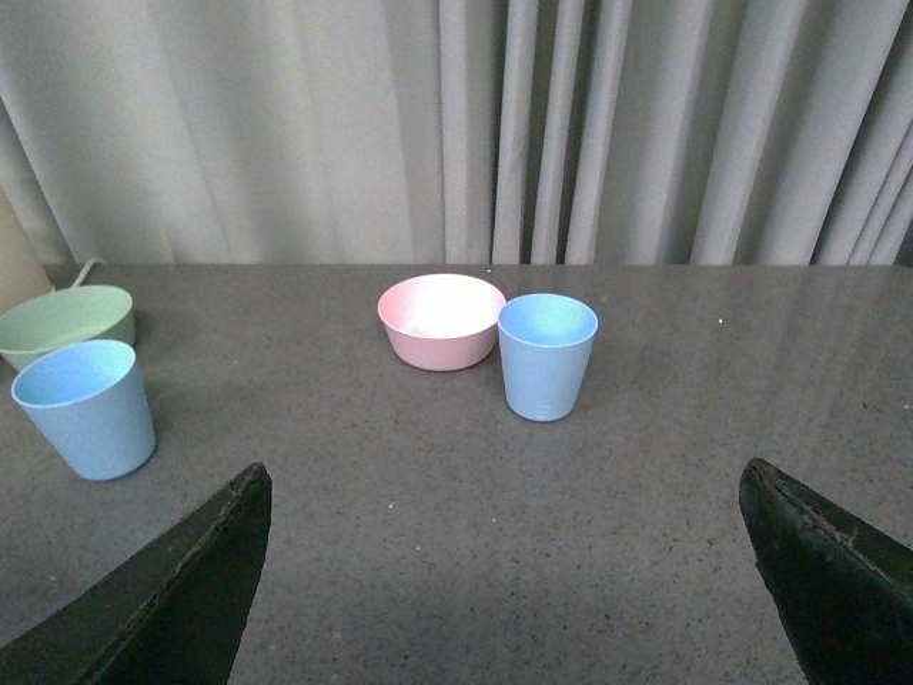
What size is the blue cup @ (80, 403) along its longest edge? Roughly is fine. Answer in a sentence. I'd guess 10 centimeters.
